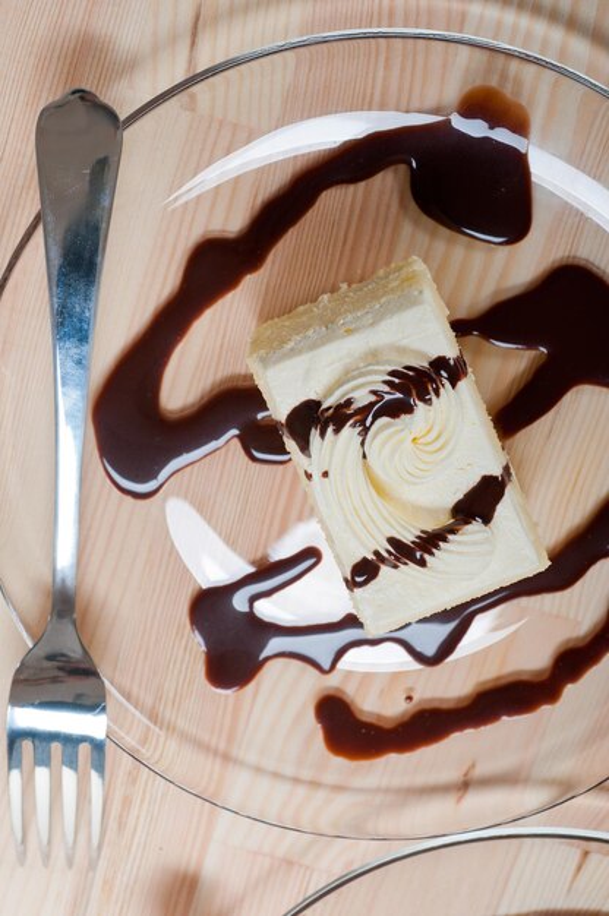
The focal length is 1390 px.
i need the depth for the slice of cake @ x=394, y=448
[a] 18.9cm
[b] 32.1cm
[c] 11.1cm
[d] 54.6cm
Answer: b
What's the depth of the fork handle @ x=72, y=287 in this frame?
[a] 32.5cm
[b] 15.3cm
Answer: a
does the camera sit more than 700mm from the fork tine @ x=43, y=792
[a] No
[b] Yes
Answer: a
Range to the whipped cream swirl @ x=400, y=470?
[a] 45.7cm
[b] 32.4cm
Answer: b
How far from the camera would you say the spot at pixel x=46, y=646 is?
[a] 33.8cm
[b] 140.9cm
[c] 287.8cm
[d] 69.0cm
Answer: a
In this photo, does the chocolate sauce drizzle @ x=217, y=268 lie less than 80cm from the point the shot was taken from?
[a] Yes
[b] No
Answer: a
